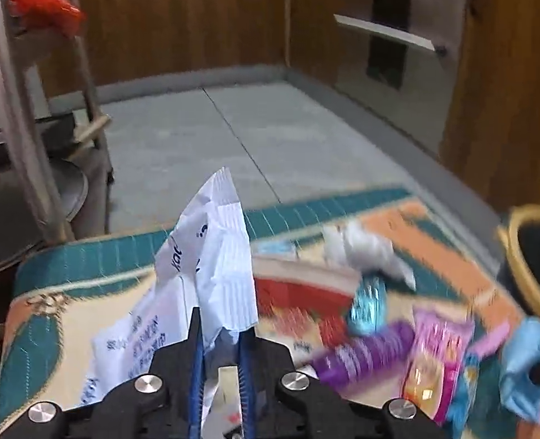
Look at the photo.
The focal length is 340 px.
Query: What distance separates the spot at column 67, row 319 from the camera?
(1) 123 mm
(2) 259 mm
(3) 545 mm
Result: 2
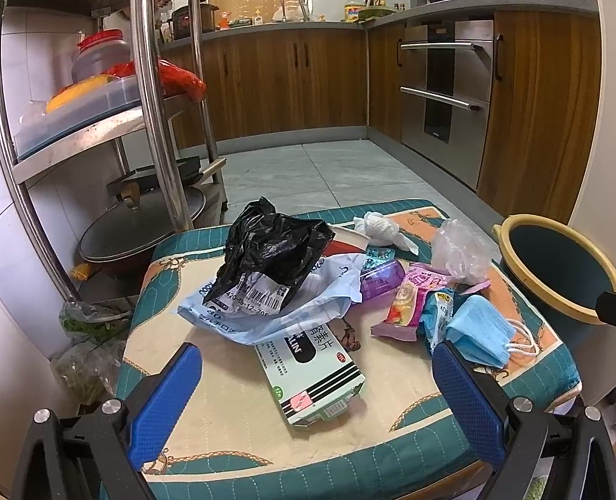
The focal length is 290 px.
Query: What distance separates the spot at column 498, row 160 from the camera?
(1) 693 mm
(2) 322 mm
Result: 1
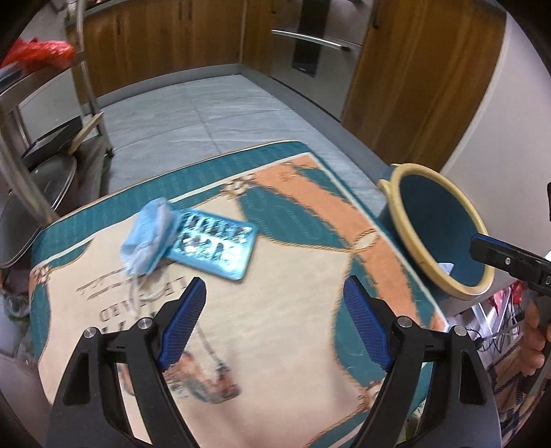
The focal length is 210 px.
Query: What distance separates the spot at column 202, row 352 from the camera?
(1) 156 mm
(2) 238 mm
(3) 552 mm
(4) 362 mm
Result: 1
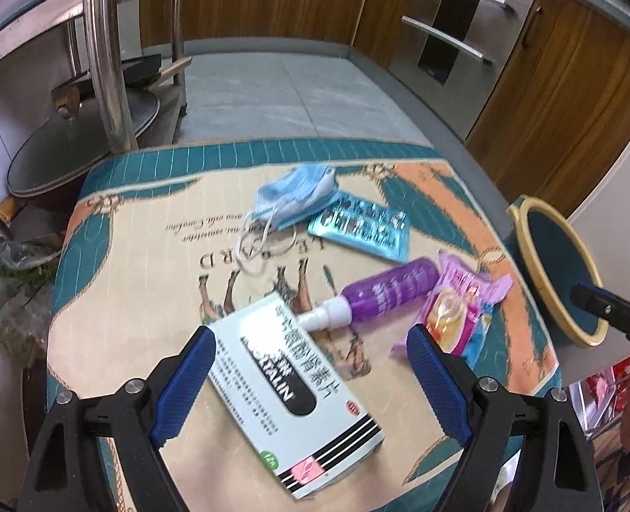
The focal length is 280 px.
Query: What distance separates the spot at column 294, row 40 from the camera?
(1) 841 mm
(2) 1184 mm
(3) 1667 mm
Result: 2
